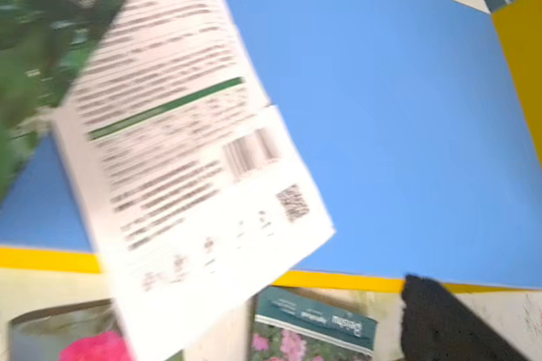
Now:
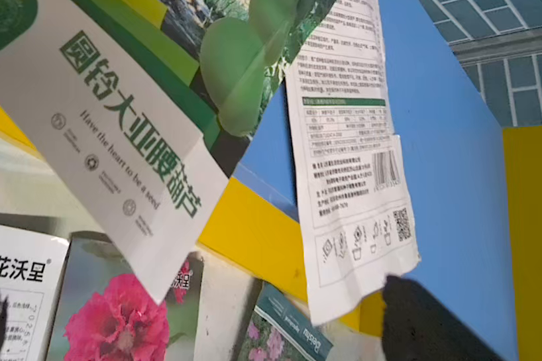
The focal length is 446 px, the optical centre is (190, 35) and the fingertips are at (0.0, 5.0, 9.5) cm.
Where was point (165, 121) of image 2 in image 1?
out of view
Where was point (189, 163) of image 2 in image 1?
out of view
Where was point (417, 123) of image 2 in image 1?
[315, 74]
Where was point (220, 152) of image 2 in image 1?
out of view
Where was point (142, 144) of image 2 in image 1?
out of view
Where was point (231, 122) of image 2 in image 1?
out of view
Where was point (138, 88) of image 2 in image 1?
out of view
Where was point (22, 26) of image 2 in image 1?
out of view
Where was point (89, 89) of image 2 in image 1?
out of view
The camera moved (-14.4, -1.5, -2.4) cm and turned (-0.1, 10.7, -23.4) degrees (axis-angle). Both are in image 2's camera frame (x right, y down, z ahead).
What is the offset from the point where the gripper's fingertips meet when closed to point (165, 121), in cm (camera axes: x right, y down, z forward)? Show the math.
Match in image 1: out of view, so can't triangulate
Estimated depth ≈ 13.9 cm
Right of the camera ≈ -0.8 cm
Down from the camera ≈ 2.5 cm
Offset = (right, down, depth) - fingertips = (-0.8, 2.5, 13.9) - (0.0, 5.0, 9.5) = (-0.8, -2.5, 4.4) cm
Between the fingers? no
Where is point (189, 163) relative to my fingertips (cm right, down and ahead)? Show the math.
Match in image 1: out of view, so can't triangulate
Estimated depth ≈ 14.3 cm
Right of the camera ≈ 0.0 cm
Down from the camera ≈ 3.8 cm
Offset = (right, down, depth) - fingertips = (0.0, 3.8, 14.3) - (0.0, 5.0, 9.5) = (0.0, -1.2, 4.8) cm
Between the fingers? no
